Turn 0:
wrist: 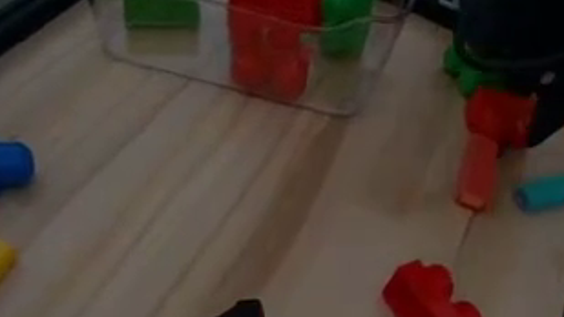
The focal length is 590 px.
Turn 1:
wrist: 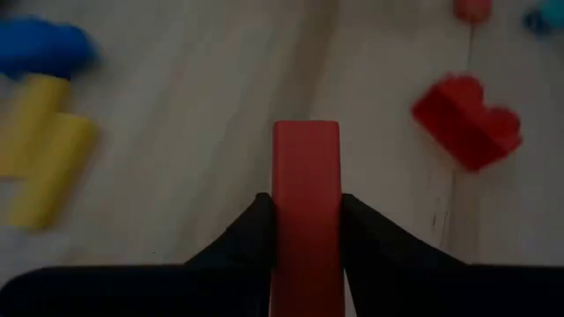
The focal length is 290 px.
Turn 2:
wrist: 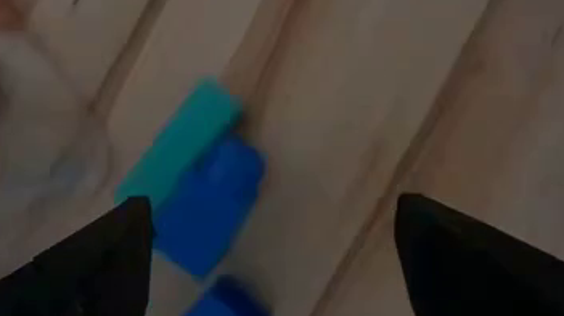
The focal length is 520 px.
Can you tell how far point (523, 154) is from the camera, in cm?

23.5 centimetres

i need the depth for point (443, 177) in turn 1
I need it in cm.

20.0 centimetres

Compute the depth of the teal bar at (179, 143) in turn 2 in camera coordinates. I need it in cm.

24.0 centimetres

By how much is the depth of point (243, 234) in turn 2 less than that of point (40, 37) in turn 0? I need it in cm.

27.6 centimetres

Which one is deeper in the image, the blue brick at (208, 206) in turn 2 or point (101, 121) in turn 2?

point (101, 121) in turn 2

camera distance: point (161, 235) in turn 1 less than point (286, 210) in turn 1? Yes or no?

no

